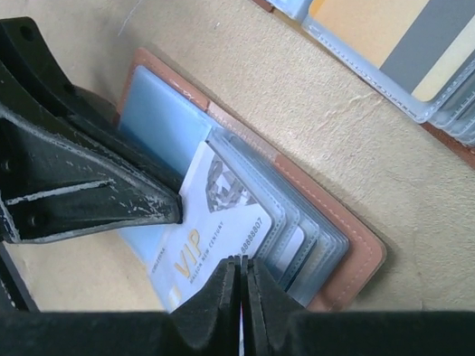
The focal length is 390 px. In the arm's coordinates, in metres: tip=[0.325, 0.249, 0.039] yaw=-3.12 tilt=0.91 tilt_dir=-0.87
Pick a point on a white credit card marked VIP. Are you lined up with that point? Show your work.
White credit card marked VIP: at (218, 220)
Where the gripper would land if lowered vertically: (250, 245)
Gap right in the picture ≈ -0.019 m
Gap up in the picture ≈ 0.007 m
Picture right, in the arm's axes = (cos(yaw), sin(yaw)) = (cos(-3.12), sin(-3.12)) = (-1.000, -0.022)
Picture up, in the arm's axes = (-sin(yaw), cos(yaw)) = (0.022, -1.000)
Move = gap right × picture right + gap up × picture up = -0.019 × (-1.000, -0.022) + 0.007 × (0.022, -1.000) = (0.019, -0.007) m
Goal = tip + move = (0.325, 0.249) + (0.019, -0.007) = (0.344, 0.242) m
Length of the move = √(0.019² + (-0.007)²) = 0.02025 m
Lined up (within 0.02 m)? 0.02025 ≥ 0.02, so no
